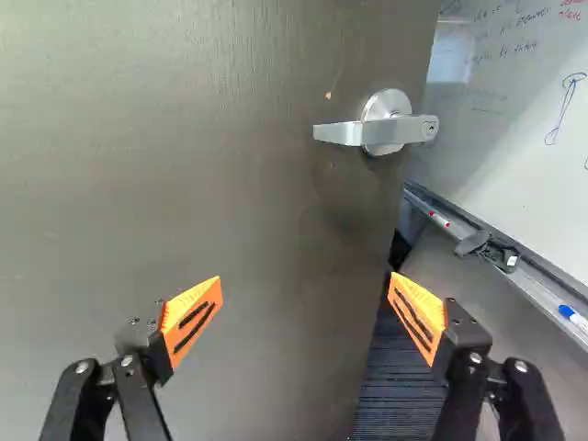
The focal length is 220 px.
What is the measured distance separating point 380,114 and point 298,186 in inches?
5.63

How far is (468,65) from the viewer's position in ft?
2.44

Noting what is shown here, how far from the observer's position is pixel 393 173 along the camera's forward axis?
1.158ft

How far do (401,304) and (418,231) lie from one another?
143.3 centimetres

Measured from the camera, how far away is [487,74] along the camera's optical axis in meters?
0.66

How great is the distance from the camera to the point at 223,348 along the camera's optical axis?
0.34 m

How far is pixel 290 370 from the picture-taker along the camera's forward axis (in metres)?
0.45

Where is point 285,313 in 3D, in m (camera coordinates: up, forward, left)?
(-0.144, 0.372, 0.029)

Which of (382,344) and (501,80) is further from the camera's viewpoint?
(382,344)

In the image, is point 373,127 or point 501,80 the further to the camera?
point 501,80

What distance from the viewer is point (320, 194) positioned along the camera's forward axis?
306 mm

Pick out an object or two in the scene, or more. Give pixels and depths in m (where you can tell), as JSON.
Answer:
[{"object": "silver lever handle", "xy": [377, 131], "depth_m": 0.225}, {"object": "whiteboard", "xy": [514, 110], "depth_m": 0.570}, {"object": "door", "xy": [185, 165]}]

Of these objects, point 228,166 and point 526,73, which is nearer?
point 228,166

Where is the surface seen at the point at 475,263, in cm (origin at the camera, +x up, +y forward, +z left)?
(-13.8, 87.1, -69.9)

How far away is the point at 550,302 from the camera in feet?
1.46

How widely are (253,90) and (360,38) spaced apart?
0.466ft

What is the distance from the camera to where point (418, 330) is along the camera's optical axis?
137 mm

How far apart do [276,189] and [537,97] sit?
70.2 centimetres
